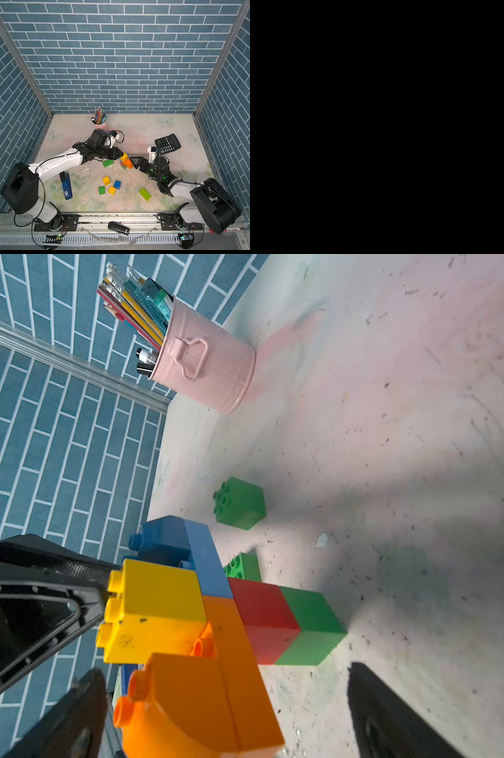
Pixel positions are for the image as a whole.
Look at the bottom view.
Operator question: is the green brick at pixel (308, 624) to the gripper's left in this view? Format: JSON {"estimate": false}
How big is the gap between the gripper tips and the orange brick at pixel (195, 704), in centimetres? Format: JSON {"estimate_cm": 1.2}
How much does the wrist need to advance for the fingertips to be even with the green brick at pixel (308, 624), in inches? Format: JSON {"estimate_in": 2.3}
